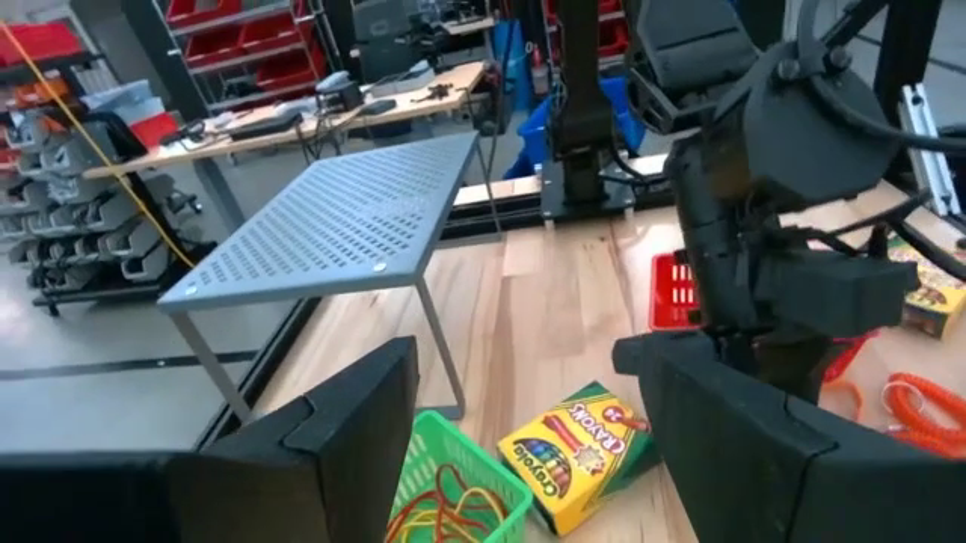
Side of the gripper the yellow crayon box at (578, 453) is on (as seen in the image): right
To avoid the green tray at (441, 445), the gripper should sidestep right.
